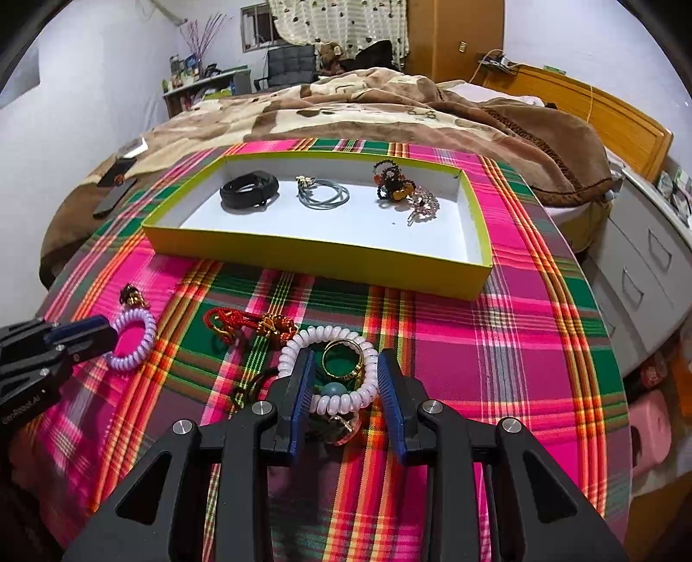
Question: Does point x=246, y=187 sit beyond the 13 centimeters mark from the camera? Return a boolean.
Answer: true

Question: how far away is point x=357, y=83 from the camera in this shot
Measure in centimeters. Digits only.
Answer: 101.5

Question: What's the depth to point x=350, y=460 in centimeters? Digits only.
Answer: 10.7

Question: What's the distance from my viewpoint to point x=402, y=231 in centimeters? Digits only.
Answer: 21.2

